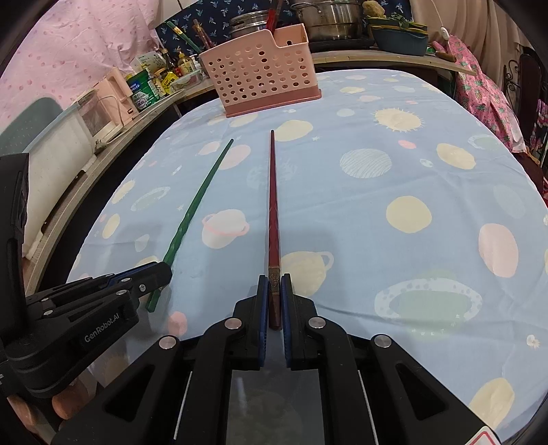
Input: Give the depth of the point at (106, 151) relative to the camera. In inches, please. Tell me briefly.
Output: About 15.5 in.
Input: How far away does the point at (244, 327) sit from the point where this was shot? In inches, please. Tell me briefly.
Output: 2.9 in or so.
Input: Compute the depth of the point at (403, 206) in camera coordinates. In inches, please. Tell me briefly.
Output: Roughly 5.4 in.
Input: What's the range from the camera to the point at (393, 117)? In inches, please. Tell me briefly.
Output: Close to 8.4 in.
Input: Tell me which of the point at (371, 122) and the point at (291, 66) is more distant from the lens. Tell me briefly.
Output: The point at (291, 66) is further away.
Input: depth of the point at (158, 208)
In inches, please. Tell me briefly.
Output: It's about 9.1 in away.
